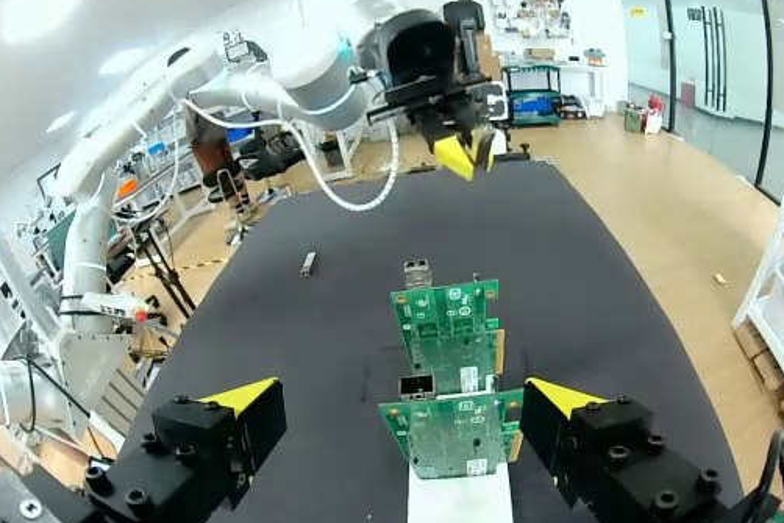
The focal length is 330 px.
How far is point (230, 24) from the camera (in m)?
2.767
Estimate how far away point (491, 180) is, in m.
0.639
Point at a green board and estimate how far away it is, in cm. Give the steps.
Location: (447, 330)
Opposite edges: (405, 345), (495, 334)
Apparent size = √((495 - 405)² + (345 - 334)²) = 91 px
True size ≈ 6.2 cm
Distance = focal length · true size / apparent size = 330 · 6.2 / 91 = 22.5 cm
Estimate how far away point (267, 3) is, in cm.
265.7
